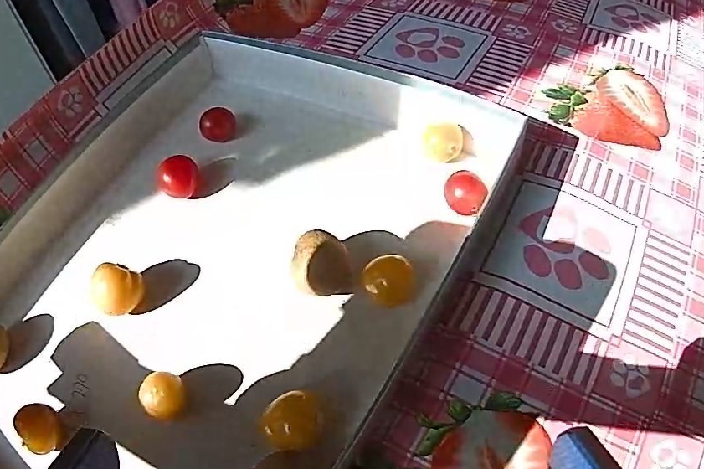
If the cherry tomato at x=179, y=177 were pushed to the right in the image, would it end up nearer the photo's centre?
Answer: Yes.
With image rows numbered from the top starting at zero, is the row number of the cherry tomato at x=179, y=177 larger than that of the yellow-orange tomato at x=388, y=279?
Answer: No.
After the yellow-orange tomato at x=388, y=279 and the cherry tomato at x=179, y=177 trade places, the yellow-orange tomato at x=388, y=279 ends up on which side of where it started in the image, right or left?
Answer: Left.
Tearing strips off a print of this image starting at its bottom, which of the yellow-orange tomato at x=388, y=279 or the cherry tomato at x=179, y=177 is torn away first?
Answer: The yellow-orange tomato.
